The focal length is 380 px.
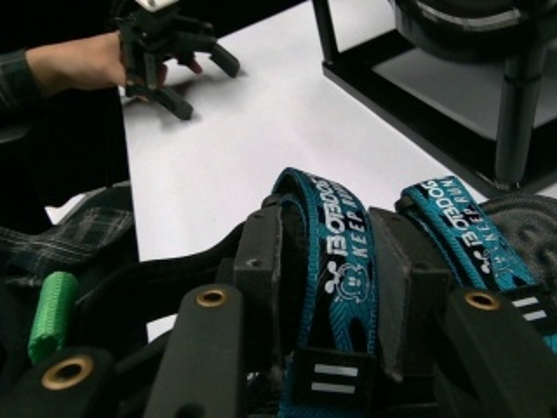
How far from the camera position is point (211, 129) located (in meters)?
0.401

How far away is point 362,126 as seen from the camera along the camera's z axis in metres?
0.323

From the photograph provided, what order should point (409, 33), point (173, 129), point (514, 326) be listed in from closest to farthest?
point (514, 326), point (409, 33), point (173, 129)

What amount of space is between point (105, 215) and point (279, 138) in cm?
22.2

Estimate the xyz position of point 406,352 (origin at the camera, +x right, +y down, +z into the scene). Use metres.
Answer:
(0.026, 0.029, 0.075)

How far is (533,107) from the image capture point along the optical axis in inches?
7.30

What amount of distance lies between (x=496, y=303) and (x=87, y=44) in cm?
48.4

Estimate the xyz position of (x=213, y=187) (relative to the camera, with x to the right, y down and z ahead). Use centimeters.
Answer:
(-5.5, -1.9, 32.5)

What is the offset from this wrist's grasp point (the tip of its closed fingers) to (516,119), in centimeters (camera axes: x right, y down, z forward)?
(11.1, -5.3, 7.9)

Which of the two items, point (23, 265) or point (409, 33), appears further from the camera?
point (23, 265)

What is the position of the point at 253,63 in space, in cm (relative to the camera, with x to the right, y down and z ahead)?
(-3.3, -19.2, 49.9)

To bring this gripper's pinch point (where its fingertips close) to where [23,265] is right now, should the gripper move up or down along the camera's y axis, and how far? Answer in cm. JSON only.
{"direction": "down", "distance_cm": 5.0}

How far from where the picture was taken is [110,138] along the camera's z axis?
1311 mm

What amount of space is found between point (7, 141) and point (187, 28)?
24.4cm

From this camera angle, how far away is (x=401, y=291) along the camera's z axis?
74 mm

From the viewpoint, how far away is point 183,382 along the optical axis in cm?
5.0

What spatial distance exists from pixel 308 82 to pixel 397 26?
0.687 feet

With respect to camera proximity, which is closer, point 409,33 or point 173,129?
point 409,33

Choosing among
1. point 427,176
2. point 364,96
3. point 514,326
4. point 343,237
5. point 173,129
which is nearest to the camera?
point 514,326

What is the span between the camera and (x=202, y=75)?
1.712 feet

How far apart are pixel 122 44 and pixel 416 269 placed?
0.443 m

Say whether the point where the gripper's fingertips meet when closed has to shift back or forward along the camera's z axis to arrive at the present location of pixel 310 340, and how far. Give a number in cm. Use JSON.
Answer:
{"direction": "back", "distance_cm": 3.1}

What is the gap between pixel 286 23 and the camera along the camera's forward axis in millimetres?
575

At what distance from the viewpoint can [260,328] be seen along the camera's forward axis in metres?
0.076

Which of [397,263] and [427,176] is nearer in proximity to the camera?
[397,263]

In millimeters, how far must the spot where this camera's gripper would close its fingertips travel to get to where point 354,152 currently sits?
201
